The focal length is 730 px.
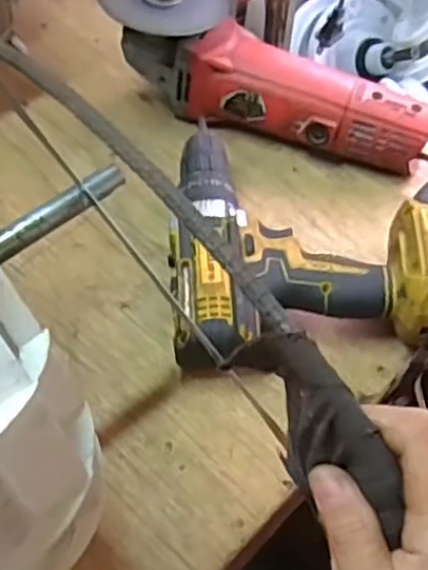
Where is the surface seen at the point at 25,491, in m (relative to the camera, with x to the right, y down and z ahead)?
(-0.070, 0.077, 0.262)

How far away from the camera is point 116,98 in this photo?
667mm

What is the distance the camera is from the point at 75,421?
30.1cm

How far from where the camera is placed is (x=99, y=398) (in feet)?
1.65

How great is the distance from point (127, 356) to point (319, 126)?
241 mm

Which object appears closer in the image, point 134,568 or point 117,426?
point 134,568

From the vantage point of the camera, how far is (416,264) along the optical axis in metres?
0.49

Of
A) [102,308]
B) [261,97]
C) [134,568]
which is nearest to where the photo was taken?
[134,568]

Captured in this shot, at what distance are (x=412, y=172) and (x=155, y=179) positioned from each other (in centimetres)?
39.4

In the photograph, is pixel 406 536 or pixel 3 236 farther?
pixel 3 236

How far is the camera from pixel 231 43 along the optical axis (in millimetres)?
610

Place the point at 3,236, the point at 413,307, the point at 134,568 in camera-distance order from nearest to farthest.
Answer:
the point at 3,236, the point at 134,568, the point at 413,307

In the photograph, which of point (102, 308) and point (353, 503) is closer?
point (353, 503)

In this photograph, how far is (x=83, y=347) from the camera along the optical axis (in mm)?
525

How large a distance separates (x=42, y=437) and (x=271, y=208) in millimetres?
381

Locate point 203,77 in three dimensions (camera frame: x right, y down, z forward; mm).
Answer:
(-8, -161, 604)

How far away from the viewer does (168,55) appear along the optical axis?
60.6 centimetres

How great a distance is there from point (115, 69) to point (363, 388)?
14.63 inches

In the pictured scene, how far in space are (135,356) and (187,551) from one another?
0.15 meters

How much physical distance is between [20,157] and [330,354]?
30.5cm

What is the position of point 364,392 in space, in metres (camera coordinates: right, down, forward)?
(0.105, 0.076, 0.504)

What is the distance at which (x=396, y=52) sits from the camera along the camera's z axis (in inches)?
30.02

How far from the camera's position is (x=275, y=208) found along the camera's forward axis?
60.4 centimetres
